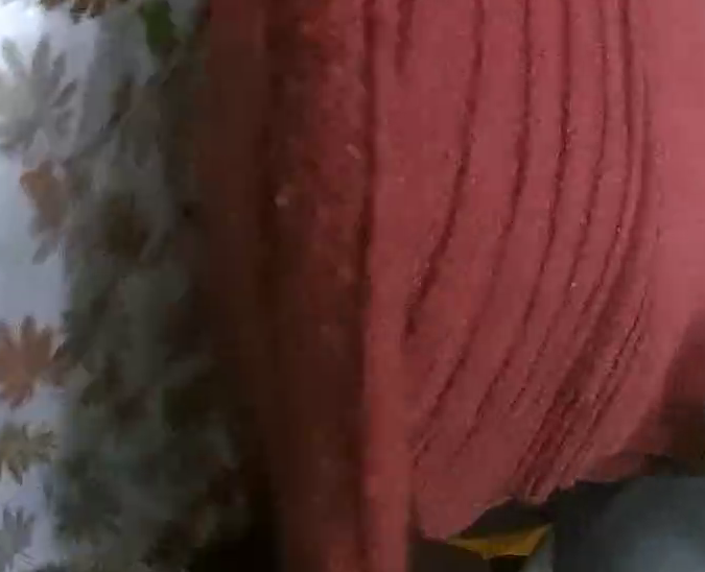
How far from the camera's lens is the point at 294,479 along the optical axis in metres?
0.092

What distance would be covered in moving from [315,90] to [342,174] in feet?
0.043

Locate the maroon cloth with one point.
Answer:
(472,127)

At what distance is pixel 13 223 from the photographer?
71 millimetres

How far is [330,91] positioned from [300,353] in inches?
1.51

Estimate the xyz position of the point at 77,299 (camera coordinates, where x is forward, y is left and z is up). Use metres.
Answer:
(0.084, 0.038, -0.001)

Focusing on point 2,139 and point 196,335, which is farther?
point 196,335

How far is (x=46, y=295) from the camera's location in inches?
3.07

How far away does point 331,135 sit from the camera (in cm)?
8.9

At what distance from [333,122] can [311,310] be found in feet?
0.089

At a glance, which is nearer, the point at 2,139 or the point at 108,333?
the point at 2,139

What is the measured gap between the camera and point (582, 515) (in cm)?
41.9

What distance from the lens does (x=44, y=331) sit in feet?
0.261

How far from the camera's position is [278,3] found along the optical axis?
9.0 cm

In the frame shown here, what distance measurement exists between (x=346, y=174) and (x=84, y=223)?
0.122 feet

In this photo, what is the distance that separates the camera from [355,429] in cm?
9.0

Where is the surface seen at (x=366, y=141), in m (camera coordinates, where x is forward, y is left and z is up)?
(0.091, -0.002, 0.021)
